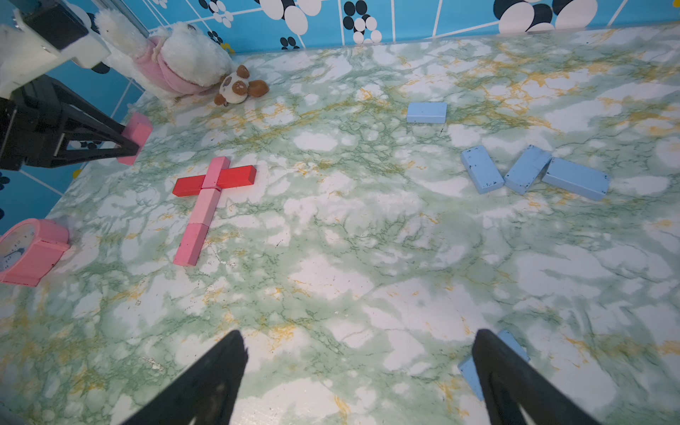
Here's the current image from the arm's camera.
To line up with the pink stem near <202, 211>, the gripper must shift left.
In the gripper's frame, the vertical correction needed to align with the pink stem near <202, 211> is 89 mm down.
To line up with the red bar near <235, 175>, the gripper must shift left.
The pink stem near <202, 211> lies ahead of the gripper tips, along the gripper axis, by 276 mm.
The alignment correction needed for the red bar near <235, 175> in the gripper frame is 202 mm left and 46 mm down.
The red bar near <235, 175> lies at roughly 402 mm from the camera.
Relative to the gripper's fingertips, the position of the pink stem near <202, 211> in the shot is higher.
